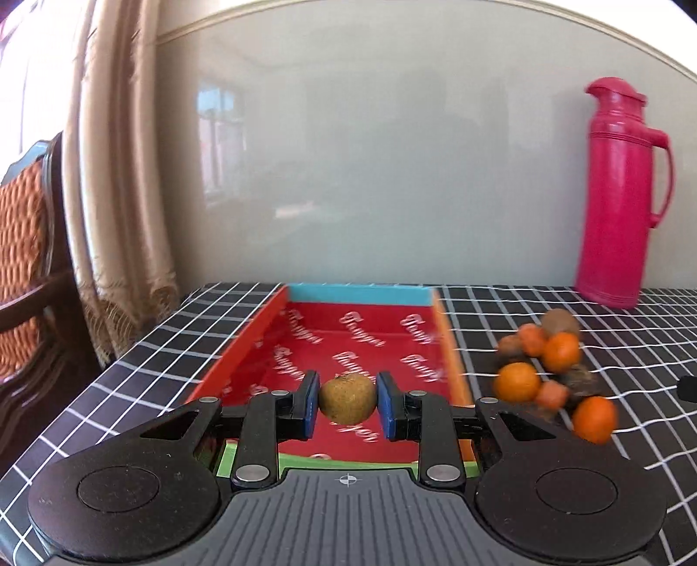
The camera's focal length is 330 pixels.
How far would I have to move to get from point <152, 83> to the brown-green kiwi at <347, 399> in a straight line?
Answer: Around 64.5 cm
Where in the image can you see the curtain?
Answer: <117, 173>
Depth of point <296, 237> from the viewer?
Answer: Around 56.5 cm
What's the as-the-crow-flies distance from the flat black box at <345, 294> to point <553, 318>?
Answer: I can't see the flat black box here.
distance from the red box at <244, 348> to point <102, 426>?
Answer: Around 16.0 cm
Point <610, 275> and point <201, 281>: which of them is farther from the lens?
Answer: Point <201, 281>
